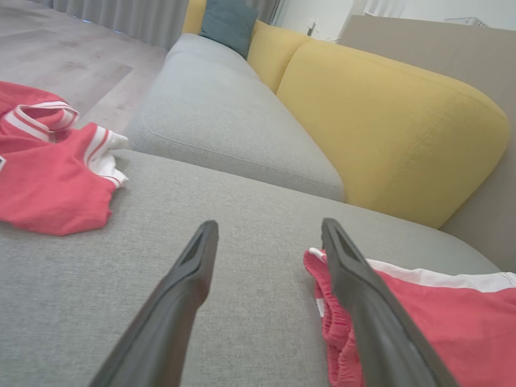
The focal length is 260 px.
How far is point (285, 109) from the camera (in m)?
1.127
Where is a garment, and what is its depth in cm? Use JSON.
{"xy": [498, 351], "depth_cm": 25.0}
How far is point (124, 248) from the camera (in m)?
0.221
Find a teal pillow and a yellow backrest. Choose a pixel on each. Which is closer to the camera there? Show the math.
Teal pillow: at (228, 22), depth ≈ 230.7 cm
Yellow backrest: at (408, 129), depth ≈ 63.5 cm
Compare the depths: 63.5 < 230.7
Closer to the camera: yellow backrest
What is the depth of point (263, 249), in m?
0.285
